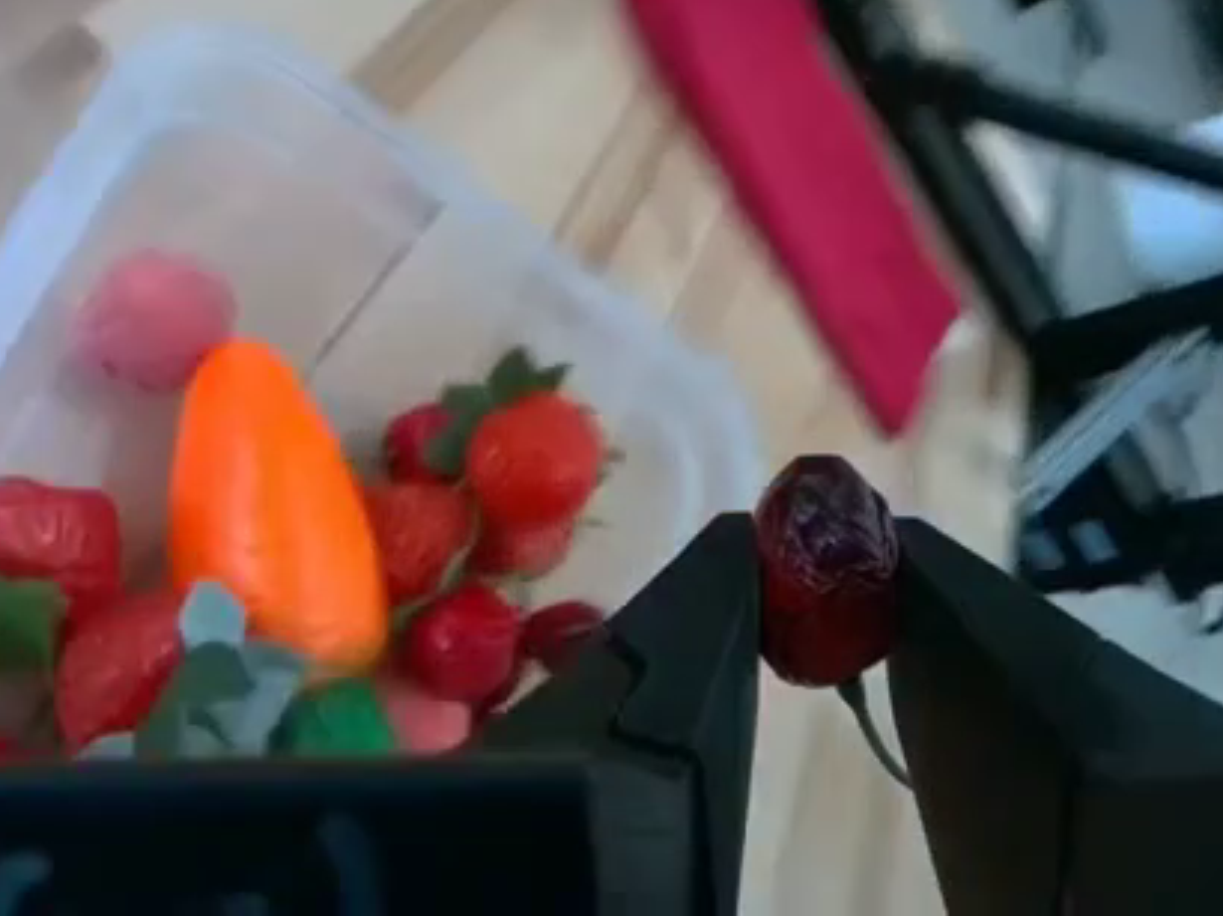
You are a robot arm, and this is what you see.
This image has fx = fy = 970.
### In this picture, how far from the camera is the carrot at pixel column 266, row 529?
I'd say 18.5 centimetres.

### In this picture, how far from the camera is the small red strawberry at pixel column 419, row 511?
I'd say 22.1 centimetres.

